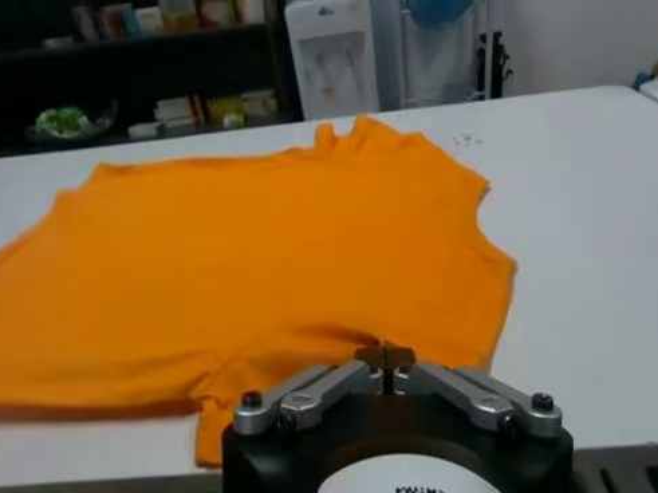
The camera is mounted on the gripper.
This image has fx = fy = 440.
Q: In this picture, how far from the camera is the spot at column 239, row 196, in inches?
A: Around 21.6in
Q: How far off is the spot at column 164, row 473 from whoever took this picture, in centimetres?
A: Around 26.2cm
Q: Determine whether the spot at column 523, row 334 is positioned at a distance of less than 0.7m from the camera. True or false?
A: True
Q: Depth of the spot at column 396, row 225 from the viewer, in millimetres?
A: Around 437mm
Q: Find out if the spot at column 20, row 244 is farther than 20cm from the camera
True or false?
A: True
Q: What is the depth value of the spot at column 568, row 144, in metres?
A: Around 0.531m
